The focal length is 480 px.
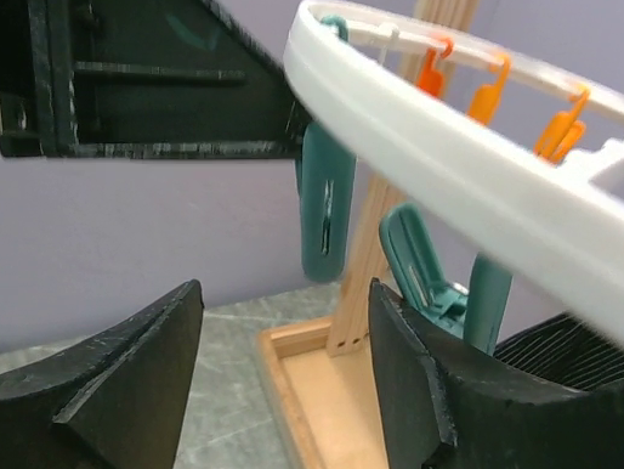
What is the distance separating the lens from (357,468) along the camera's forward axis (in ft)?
1.751

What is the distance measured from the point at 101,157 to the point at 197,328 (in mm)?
56

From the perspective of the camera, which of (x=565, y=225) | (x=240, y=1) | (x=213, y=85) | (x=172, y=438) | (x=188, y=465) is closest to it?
(x=565, y=225)

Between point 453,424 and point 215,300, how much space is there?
65.5 centimetres

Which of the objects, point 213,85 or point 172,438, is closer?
point 172,438

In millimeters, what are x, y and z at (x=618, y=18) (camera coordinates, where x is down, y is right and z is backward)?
(-205, 291, -456)

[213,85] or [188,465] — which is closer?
[213,85]

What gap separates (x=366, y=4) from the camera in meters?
0.501

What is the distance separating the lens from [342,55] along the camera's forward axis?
0.351 feet

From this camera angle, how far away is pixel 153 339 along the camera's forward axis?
0.334 ft

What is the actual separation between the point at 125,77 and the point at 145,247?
487mm

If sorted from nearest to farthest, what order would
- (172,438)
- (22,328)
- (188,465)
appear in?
(172,438)
(188,465)
(22,328)

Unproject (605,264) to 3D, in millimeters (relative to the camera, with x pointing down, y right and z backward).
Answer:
(4, 41, -68)

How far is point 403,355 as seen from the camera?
0.321 feet

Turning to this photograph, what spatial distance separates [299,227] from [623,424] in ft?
2.095

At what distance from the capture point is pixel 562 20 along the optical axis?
0.506 metres

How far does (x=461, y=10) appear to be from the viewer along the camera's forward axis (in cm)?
37.0

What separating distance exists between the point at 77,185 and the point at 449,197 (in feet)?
1.658

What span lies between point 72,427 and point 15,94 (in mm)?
92

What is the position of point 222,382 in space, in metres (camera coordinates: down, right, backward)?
(0.186, -0.113, -0.597)

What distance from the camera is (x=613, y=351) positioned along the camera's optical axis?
376 millimetres

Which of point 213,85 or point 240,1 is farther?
point 240,1

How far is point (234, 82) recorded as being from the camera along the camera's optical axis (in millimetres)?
144
